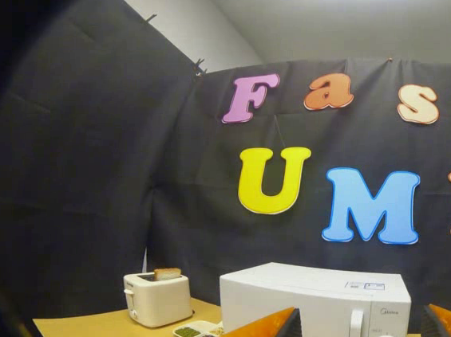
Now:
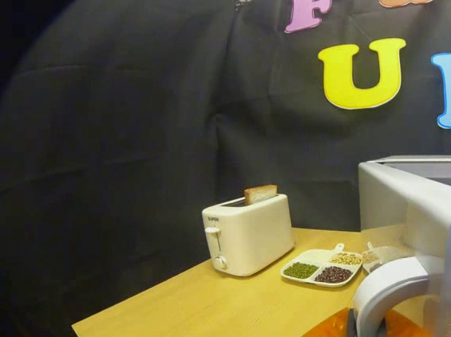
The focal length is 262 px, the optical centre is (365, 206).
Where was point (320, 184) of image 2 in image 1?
[222, 269]
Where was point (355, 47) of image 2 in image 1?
[270, 152]
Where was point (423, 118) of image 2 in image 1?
[312, 228]
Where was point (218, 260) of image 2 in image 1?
[132, 312]
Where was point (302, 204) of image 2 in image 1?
[207, 282]
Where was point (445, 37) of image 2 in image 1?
[349, 146]
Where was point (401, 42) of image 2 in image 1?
[307, 152]
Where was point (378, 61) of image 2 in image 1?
[285, 170]
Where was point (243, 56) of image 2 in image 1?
[186, 139]
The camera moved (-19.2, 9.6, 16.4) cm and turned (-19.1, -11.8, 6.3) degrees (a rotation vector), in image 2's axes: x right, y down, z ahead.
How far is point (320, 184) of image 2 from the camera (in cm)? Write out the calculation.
Match in image 1: (222, 269)
Lens distortion: too large to triangulate
Depth ≈ 86.7 cm
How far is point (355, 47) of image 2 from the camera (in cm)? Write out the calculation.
Match in image 1: (270, 152)
Lens distortion: too large to triangulate
Depth ≈ 75.6 cm
